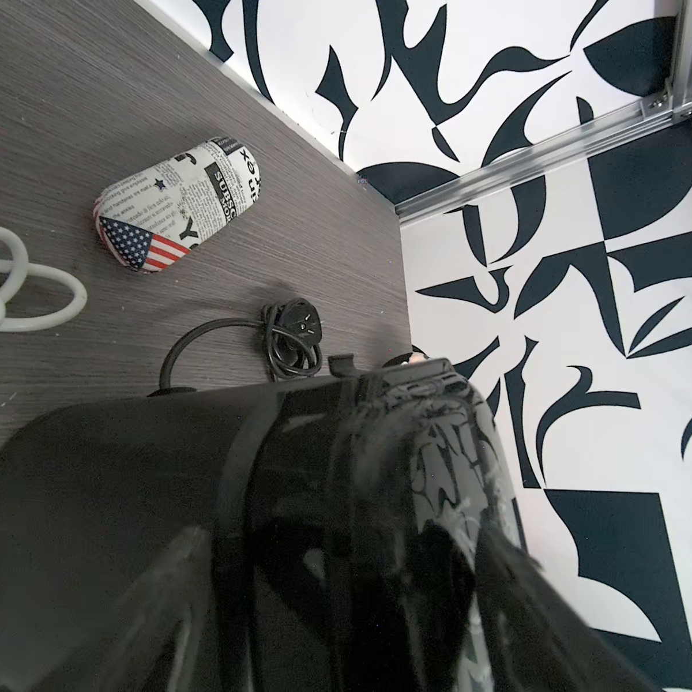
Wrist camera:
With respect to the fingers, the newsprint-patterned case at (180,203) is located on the left.
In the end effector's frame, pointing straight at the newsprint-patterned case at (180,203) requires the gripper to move up.
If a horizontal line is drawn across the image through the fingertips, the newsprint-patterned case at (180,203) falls above it.
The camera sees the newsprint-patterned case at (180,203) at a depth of 28.7 centimetres.
